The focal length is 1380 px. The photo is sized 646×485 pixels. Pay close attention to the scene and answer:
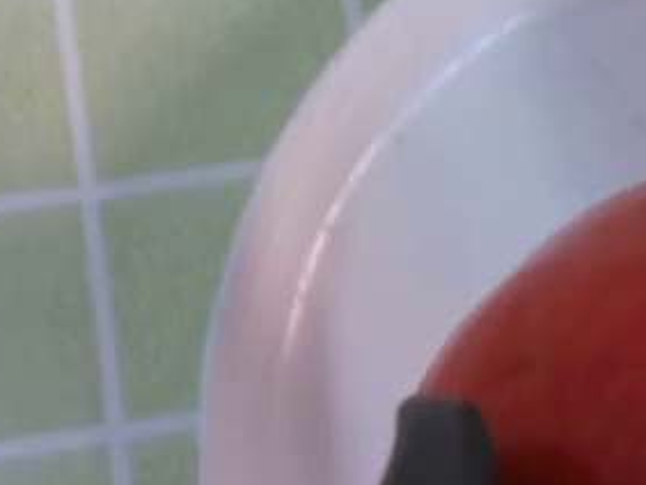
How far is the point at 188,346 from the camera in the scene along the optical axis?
229mm

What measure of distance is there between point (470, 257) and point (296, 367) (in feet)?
0.115

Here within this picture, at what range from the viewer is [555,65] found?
236mm

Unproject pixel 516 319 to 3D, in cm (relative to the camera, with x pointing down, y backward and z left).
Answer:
(0.6, -11.1, -1.6)

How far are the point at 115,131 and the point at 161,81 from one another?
1.2cm

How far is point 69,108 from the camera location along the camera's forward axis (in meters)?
0.237

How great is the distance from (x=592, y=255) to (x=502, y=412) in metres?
0.015

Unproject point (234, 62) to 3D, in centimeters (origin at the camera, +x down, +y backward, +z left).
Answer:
(-3.1, -24.0, 1.5)

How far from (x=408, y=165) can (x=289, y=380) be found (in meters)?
0.042

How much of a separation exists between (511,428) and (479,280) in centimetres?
12.6

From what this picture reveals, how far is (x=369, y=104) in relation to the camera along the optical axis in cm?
22.6

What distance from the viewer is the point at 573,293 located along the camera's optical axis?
108 millimetres

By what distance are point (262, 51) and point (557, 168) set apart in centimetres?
5.5

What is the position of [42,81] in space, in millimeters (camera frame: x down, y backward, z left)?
(-28, -238, 48)

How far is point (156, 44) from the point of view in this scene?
24.0 centimetres

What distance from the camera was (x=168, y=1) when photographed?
0.242 meters

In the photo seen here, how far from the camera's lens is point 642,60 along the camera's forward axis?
0.238m

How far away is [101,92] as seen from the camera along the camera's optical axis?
238mm
